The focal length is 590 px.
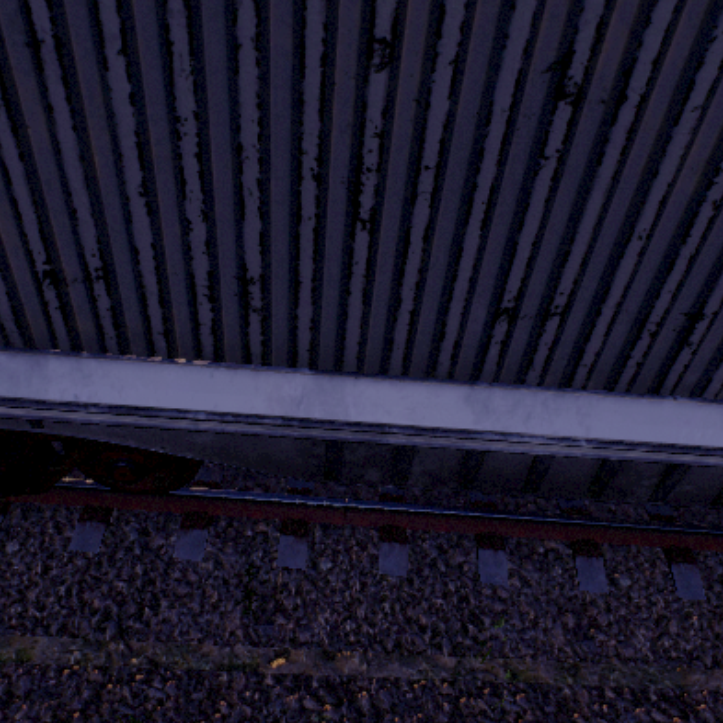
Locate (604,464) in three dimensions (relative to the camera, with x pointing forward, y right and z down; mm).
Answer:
(3917, 1609, 681)

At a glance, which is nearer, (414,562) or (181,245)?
(181,245)

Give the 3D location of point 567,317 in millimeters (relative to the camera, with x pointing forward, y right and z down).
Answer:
(3342, 1173, -252)

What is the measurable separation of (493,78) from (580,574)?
12.3 feet

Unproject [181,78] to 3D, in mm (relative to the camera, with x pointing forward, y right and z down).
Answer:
(2524, -782, -1230)

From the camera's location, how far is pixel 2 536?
444cm

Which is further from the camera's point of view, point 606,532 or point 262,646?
point 606,532

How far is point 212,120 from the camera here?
267cm

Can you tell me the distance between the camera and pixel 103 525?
453 centimetres

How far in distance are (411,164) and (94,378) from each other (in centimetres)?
221

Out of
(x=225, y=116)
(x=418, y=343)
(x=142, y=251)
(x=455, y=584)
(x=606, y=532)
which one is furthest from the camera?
(x=606, y=532)

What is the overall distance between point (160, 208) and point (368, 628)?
3.14m

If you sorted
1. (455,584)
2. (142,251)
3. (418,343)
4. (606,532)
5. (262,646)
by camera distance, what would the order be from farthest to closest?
(606,532)
(455,584)
(262,646)
(418,343)
(142,251)

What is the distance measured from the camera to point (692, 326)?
10.9 ft

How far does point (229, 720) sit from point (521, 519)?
2510 mm

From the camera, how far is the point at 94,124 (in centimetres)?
268

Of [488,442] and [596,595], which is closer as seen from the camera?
[488,442]

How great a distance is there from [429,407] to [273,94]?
1.95 m

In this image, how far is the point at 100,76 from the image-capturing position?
2547 millimetres

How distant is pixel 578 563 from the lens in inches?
183

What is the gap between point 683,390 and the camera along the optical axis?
3692 mm

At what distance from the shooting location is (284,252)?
3100 millimetres

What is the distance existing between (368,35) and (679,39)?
4.29 feet
